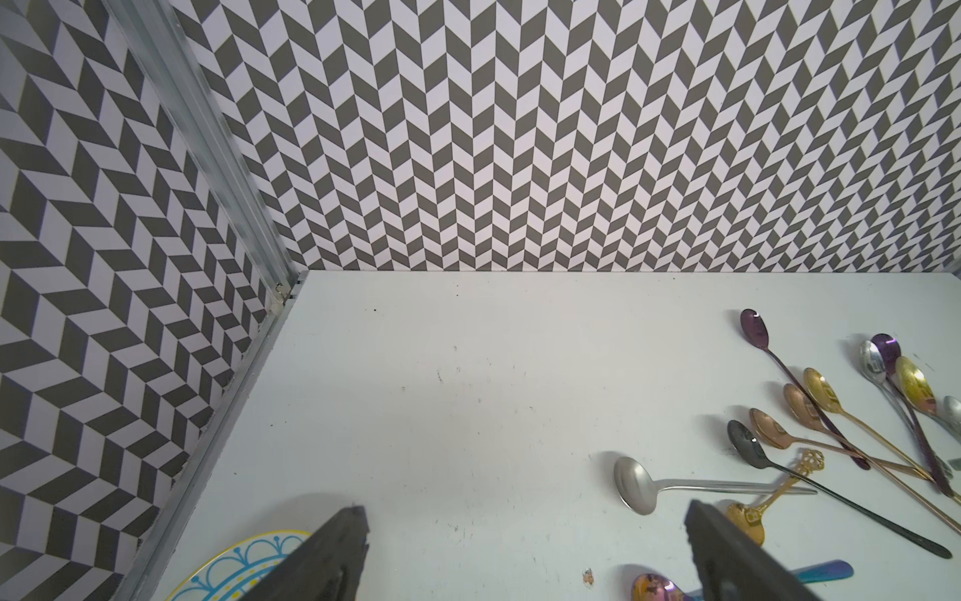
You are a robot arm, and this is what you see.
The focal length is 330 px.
The gold spoon at x=802, y=409 sideways from the fingers: how far? A rough figure will do.
Answer:
The arm's lateral step to align the jaws with the gold spoon at x=802, y=409 is 337 millimetres right.
What direction, left or right, puts the gripper in line with the patterned plate at x=235, y=570?
Answer:
The side of the gripper that the patterned plate at x=235, y=570 is on is the left.
Forward gap along the gripper's axis between gripper tips and the gold spoon at x=802, y=409? A rough figure will do.
Answer:
The fingertips would draw even with the gold spoon at x=802, y=409 after a forward move of 236 millimetres.
